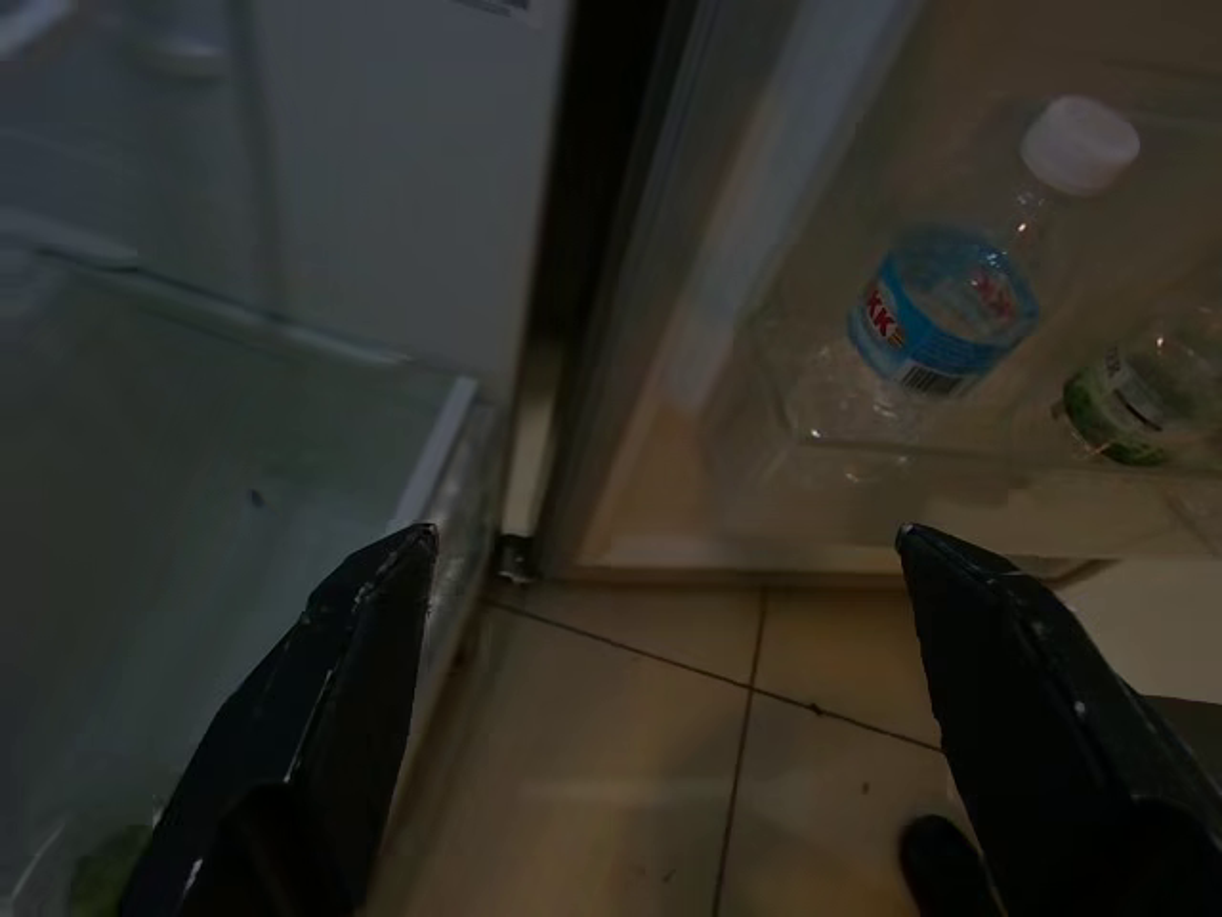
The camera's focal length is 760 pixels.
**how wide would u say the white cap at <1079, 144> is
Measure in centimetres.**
Approximately 2.9 cm

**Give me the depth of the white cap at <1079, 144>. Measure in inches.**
Approximately 8.4 in

